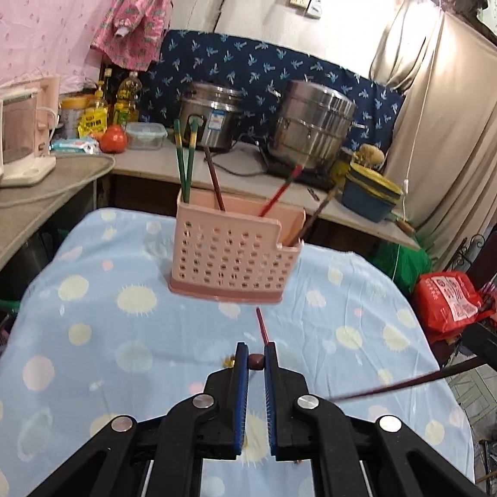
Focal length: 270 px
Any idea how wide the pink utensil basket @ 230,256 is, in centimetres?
~17.7 centimetres
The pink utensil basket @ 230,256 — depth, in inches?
~14.3 inches
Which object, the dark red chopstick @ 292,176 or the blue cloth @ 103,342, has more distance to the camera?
the dark red chopstick
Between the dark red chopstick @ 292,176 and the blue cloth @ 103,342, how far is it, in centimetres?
~34.6 centimetres
